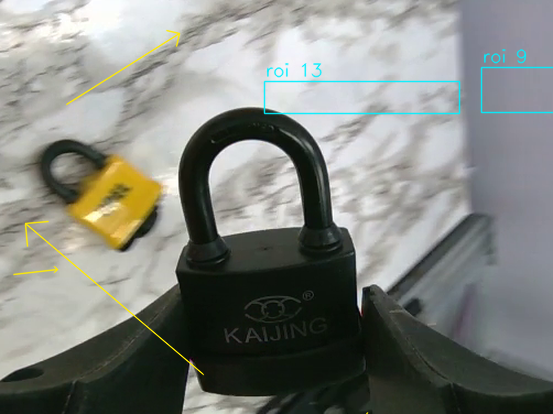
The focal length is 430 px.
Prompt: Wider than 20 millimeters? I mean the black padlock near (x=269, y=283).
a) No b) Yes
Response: b

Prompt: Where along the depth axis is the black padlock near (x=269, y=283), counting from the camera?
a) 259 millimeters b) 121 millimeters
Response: b

